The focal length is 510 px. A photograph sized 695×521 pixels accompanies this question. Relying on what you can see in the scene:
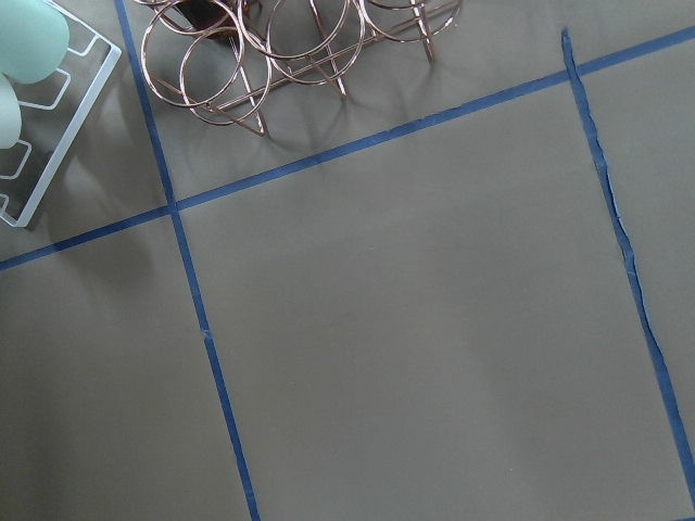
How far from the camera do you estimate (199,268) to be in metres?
0.519

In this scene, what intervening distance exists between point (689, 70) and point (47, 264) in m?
0.653

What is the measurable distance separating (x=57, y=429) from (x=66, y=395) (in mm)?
41

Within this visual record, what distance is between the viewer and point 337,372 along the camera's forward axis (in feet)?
1.605

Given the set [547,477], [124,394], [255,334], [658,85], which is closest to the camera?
[658,85]

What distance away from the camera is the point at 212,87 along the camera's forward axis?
51.0cm

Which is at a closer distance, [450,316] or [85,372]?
[450,316]

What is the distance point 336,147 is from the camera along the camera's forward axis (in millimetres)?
484

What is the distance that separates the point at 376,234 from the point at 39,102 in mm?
395

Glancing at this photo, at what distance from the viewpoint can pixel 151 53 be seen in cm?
52.4

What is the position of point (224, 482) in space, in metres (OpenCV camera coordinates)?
(-0.127, 0.225, 0.519)

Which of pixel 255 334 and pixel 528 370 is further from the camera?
pixel 255 334

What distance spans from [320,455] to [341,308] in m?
0.146

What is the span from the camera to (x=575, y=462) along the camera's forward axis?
0.443 meters

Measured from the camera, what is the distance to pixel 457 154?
45.9cm

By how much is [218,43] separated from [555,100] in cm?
32.8

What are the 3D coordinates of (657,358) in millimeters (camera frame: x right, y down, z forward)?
(262, 81, 427)

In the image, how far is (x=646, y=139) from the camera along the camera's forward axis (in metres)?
0.424

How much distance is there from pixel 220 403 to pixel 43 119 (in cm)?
36.2

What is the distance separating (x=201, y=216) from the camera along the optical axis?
517 millimetres

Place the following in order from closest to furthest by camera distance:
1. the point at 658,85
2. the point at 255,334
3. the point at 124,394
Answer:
the point at 658,85
the point at 255,334
the point at 124,394

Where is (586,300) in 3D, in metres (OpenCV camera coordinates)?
(0.207, 0.032, 0.438)
